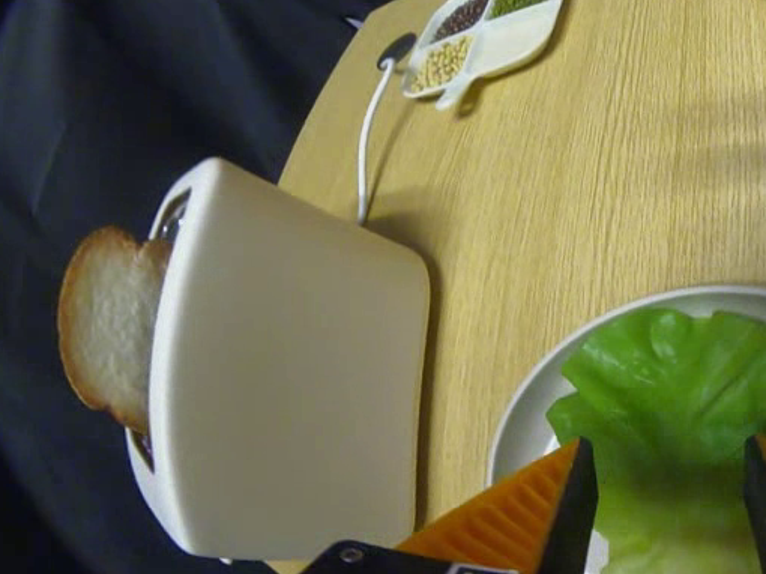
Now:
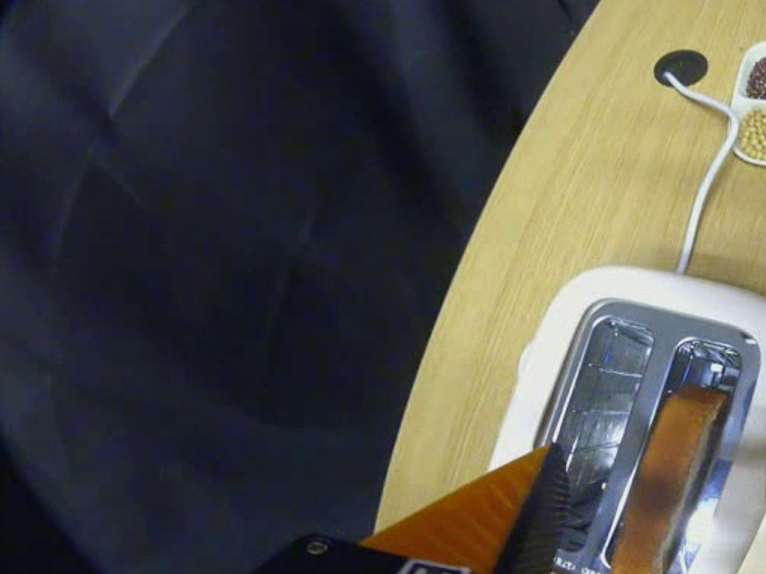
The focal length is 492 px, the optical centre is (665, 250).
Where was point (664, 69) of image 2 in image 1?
[386, 57]
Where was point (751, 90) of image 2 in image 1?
[433, 40]
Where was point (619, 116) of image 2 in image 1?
[349, 108]
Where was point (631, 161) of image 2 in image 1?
[349, 139]
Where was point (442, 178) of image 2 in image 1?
hidden
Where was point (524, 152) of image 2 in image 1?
[293, 164]
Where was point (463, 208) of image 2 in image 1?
hidden
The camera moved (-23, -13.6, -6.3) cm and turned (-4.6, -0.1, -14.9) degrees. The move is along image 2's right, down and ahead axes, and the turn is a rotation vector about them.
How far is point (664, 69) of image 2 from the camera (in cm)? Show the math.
Same point in image 1: (386, 57)
Lens distortion: too large to triangulate
Depth ≈ 48.1 cm
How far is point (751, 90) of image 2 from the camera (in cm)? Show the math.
Same point in image 1: (433, 40)
Lens distortion: too large to triangulate
Depth ≈ 43.0 cm
